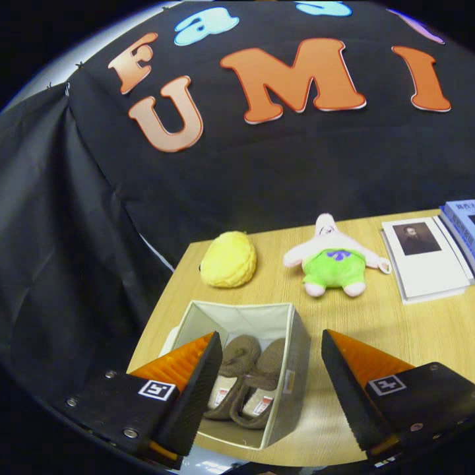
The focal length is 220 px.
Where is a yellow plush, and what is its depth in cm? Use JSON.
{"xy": [229, 259], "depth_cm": 51.6}
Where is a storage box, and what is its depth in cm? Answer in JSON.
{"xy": [290, 369], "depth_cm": 23.5}
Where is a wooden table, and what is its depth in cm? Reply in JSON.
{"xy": [435, 330], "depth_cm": 30.8}
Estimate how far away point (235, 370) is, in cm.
31.3
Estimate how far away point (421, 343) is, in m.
0.302
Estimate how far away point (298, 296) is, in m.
0.493
